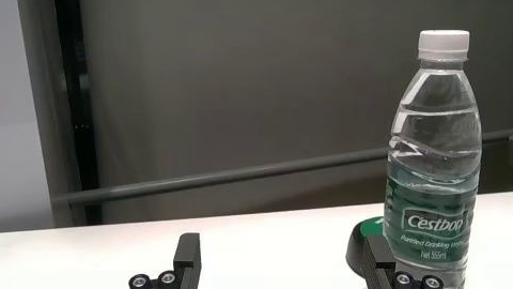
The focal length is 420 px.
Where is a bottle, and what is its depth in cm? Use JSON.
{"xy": [436, 146], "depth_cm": 26.3}
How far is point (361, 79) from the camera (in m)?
1.006
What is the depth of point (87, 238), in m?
0.459
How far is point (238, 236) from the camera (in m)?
0.459
